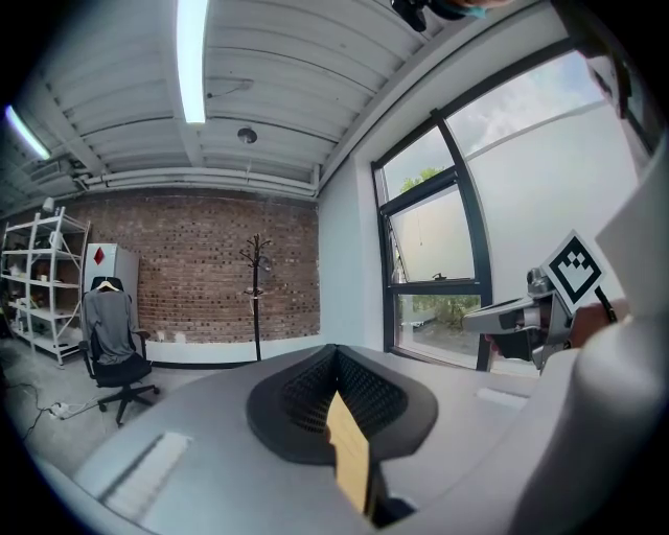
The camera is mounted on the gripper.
- Which of these is closer to the viewer: point (413, 355) or point (470, 332)?
- The nearer one is point (470, 332).
- If I drew a straight line from point (310, 234) to point (455, 186), how long would it be? (Unit: inches)
- Straight line: 79.1 inches.
- If I drew a straight line from point (470, 292) to point (208, 288), how long would it be? (Unit: inches)
- ~106.2 inches
- Judging by depth only, is point (424, 143) nearer to the viewer than point (470, 292)? Reply YES or NO.
- NO
- Could you estimate how far point (455, 186) is from the camera? (Unit: inches)
- Close to 37.5 inches.
- Report the depth value at point (310, 234). (Unit: inches)
- I'd estimate 98.1 inches.
- How far away from the viewer does point (208, 288) sit? (Unit: inches)
- 68.6 inches or so.
